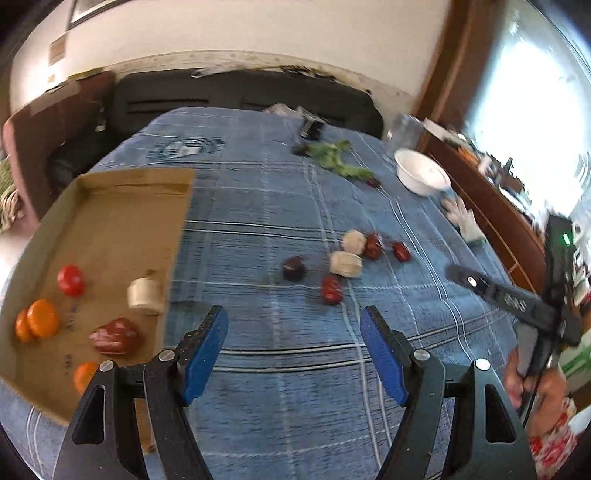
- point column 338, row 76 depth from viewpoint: 1171 millimetres
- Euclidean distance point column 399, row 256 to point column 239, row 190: 239 millimetres
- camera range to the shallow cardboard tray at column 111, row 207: 228 millimetres
